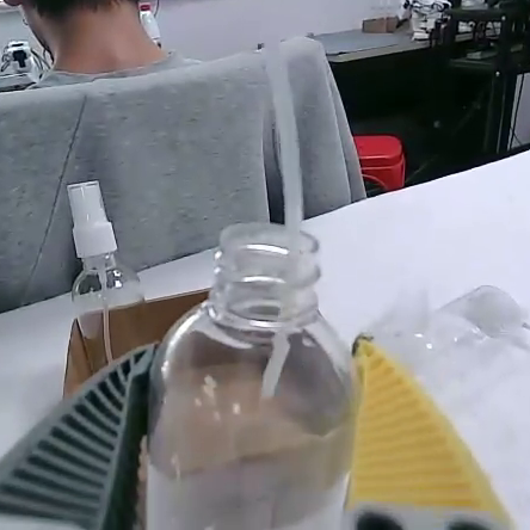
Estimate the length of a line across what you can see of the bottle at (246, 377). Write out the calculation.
Real span ≈ 4.2 cm
Edges: (150, 376), (353, 379)
Span in pixels = √((353 - 150)² + (379 - 376)²) = 203 px
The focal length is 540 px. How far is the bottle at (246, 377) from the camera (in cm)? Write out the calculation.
Depth = focal length × real span / span in pixels = 540 × 4.2 / 203 = 11.2 cm
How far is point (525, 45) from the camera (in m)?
1.84
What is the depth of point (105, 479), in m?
0.09
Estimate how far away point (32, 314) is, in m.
0.51
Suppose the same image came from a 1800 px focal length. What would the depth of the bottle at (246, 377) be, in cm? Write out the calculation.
Depth = focal length × real span / span in pixels = 1800 × 4.2 / 203 = 37.2 cm
